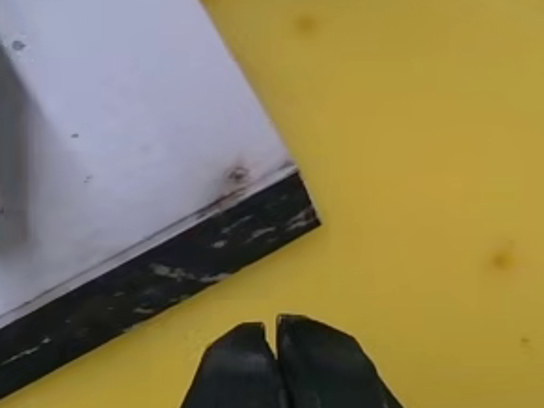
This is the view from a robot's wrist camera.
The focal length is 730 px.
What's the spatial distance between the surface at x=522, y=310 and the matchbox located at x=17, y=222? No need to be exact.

The real-world distance between the surface at x=522, y=310 and the matchbox located at x=17, y=222 is approximately 8 cm.

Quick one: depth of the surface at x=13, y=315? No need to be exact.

Along the camera's viewing axis, the surface at x=13, y=315 is 11 cm out.

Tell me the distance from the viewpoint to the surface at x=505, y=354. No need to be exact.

The surface at x=505, y=354 appears at a camera distance of 12 cm.

